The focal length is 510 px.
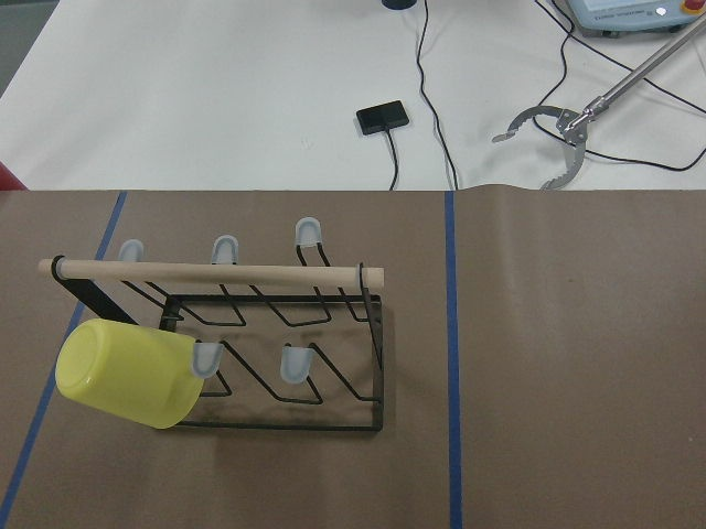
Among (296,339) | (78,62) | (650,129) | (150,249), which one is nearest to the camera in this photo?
(296,339)

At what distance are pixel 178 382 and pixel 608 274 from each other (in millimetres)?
420

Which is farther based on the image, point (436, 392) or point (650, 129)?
point (650, 129)

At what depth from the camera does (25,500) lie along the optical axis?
0.47 metres

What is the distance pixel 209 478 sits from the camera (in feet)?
1.51

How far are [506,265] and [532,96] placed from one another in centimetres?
39.4

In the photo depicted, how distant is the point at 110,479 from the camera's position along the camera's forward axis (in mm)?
469

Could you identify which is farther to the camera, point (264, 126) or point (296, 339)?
point (264, 126)

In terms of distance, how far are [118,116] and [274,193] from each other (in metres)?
0.43

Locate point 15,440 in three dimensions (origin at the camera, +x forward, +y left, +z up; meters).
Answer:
(0.496, 0.328, -0.169)

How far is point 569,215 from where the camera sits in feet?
1.83

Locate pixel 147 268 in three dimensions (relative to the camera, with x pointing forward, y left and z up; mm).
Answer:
(364, 146, -1)

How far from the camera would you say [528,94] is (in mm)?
804

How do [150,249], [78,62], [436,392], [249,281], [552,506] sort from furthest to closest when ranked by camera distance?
[78,62] → [150,249] → [436,392] → [552,506] → [249,281]

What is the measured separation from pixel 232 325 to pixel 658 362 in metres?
0.41

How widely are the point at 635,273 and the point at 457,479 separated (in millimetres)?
275

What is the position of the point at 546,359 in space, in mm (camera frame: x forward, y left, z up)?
(483, -182, -88)

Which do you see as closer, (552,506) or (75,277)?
(75,277)

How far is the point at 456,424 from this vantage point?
0.46m

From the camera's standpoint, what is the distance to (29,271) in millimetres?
599

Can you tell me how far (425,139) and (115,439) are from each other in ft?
1.87

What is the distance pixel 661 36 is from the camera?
833 millimetres

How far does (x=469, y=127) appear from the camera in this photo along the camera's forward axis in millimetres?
781
